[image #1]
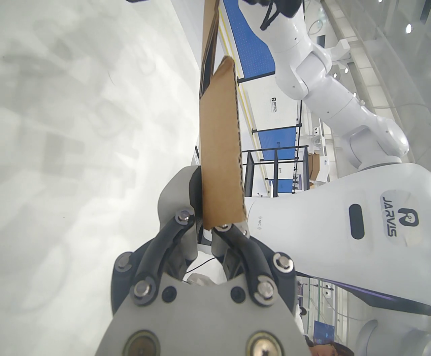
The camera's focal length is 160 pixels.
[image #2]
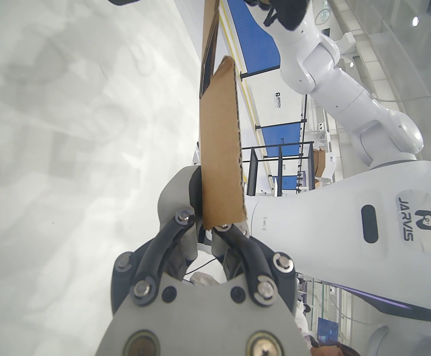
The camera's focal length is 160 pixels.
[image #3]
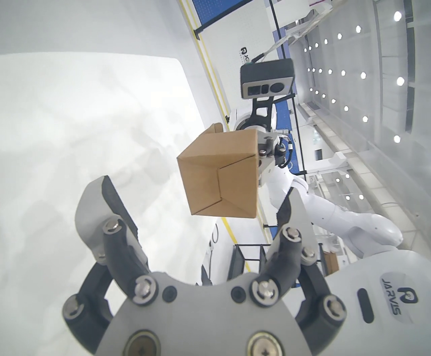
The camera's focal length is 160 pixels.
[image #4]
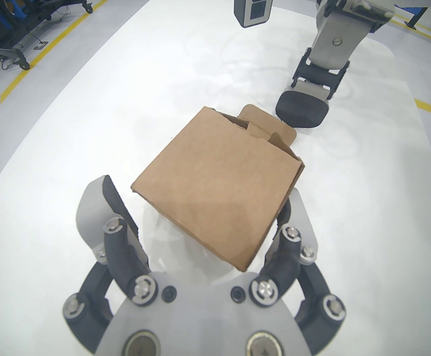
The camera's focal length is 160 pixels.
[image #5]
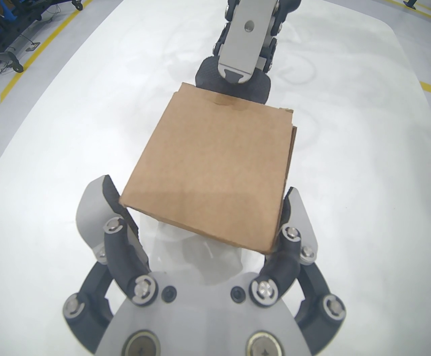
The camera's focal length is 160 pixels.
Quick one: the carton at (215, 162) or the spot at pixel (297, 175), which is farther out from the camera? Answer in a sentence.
Given the spot at pixel (297, 175) and the carton at (215, 162), the farther one from the lens is the spot at pixel (297, 175).
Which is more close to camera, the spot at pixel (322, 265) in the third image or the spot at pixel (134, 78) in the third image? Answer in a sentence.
Of the two, the spot at pixel (322, 265) in the third image and the spot at pixel (134, 78) in the third image, the one nearest the camera is the spot at pixel (134, 78) in the third image.
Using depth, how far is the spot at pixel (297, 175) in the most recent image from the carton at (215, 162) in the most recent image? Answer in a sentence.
The segment joining the spot at pixel (297, 175) in the most recent image and the carton at (215, 162) in the most recent image has a length of 11.8 centimeters.
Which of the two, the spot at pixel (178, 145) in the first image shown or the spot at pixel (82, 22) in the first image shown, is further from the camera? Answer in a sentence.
Of the spot at pixel (178, 145) in the first image shown and the spot at pixel (82, 22) in the first image shown, the one sitting further away is the spot at pixel (178, 145) in the first image shown.
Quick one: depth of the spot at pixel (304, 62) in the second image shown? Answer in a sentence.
The distance from the camera to the spot at pixel (304, 62) in the second image shown is 31.3 centimeters.
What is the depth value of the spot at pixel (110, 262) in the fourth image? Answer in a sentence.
The camera is separated from the spot at pixel (110, 262) in the fourth image by 6.3 centimeters.
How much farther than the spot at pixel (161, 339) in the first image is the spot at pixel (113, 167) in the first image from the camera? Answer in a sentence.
How much farther the spot at pixel (113, 167) in the first image is than the spot at pixel (161, 339) in the first image from the camera: 22.3 centimeters.
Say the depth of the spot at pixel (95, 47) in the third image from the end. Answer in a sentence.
The spot at pixel (95, 47) in the third image from the end lies at roughly 92.2 centimeters from the camera.
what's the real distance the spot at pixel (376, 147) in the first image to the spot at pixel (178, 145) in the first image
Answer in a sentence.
The straight-line distance between the spot at pixel (376, 147) in the first image and the spot at pixel (178, 145) in the first image is 51.4 centimeters.
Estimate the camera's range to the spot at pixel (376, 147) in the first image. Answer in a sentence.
The depth at the spot at pixel (376, 147) in the first image is 37.7 centimeters.
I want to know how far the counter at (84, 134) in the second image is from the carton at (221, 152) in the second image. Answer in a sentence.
In the real scene, the counter at (84, 134) in the second image and the carton at (221, 152) in the second image are separated by 22.6 centimeters, point to point.
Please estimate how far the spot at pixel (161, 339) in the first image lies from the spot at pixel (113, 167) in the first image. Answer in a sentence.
Between the spot at pixel (161, 339) in the first image and the spot at pixel (113, 167) in the first image, the distance is 27.4 centimeters.
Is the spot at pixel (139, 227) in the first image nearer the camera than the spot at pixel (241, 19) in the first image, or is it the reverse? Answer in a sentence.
Of the spot at pixel (139, 227) in the first image and the spot at pixel (241, 19) in the first image, the one in front from the camera's view is the spot at pixel (139, 227) in the first image.
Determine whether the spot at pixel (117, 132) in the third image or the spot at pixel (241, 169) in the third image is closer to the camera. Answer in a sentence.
Depth-wise, of the spot at pixel (117, 132) in the third image and the spot at pixel (241, 169) in the third image, the nearer is the spot at pixel (241, 169) in the third image.
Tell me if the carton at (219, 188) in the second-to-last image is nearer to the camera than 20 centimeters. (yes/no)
Yes
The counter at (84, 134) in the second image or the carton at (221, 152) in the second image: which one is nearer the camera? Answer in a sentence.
Looking at the counter at (84, 134) in the second image and the carton at (221, 152) in the second image, the camera sits closer to the carton.
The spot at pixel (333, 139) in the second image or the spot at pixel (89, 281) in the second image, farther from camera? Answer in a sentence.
For the spot at pixel (333, 139) in the second image versus the spot at pixel (89, 281) in the second image, the deeper object is the spot at pixel (333, 139) in the second image.
